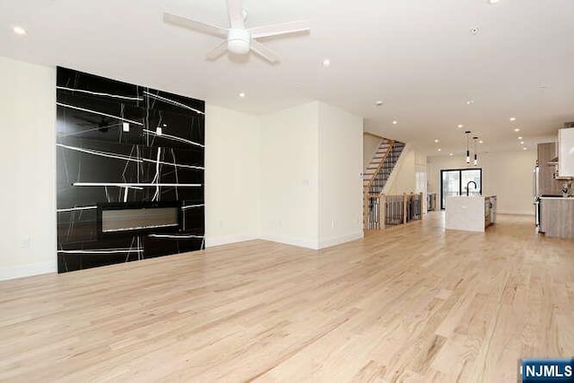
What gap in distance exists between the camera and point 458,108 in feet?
19.4

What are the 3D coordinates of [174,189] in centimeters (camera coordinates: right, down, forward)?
(-203, -3, 511)

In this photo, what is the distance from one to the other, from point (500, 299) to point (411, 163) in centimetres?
911

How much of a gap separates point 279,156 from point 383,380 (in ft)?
16.1

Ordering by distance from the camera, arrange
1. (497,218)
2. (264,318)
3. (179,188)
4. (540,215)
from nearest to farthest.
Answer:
(264,318)
(179,188)
(540,215)
(497,218)

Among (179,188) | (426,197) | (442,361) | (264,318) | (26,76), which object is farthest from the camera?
(426,197)

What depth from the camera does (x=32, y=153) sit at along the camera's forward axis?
12.7 feet

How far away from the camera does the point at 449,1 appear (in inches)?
98.4

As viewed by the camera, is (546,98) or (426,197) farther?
(426,197)

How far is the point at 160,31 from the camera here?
303cm

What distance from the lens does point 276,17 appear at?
278cm

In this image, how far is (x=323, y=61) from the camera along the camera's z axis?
3707 mm

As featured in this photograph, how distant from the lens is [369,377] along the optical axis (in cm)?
175

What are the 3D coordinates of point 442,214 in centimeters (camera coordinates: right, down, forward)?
(652, 98, 1184)

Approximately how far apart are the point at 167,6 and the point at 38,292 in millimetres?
3382

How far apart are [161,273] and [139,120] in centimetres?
255

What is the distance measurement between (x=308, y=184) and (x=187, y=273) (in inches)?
110

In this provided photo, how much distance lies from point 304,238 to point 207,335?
355cm

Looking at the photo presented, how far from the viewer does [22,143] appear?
3799 mm

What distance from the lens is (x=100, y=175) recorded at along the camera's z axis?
431 cm

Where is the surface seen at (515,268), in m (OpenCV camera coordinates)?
(3.30, 1.12, 4.09)

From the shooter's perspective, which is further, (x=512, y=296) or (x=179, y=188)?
(x=179, y=188)

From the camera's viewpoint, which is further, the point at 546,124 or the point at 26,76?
the point at 546,124
